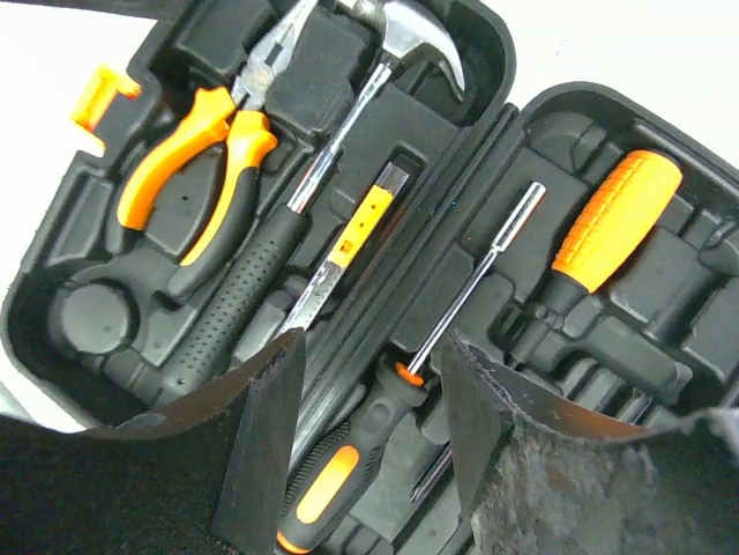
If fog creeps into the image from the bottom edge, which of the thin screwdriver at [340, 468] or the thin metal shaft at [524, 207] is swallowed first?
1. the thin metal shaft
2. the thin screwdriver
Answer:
2.
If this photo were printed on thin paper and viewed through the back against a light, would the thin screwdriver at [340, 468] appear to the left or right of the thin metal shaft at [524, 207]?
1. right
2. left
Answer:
1.
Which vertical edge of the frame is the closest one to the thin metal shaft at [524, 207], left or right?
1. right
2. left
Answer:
1.
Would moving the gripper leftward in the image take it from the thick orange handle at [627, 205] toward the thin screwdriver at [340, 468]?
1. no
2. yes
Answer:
2.
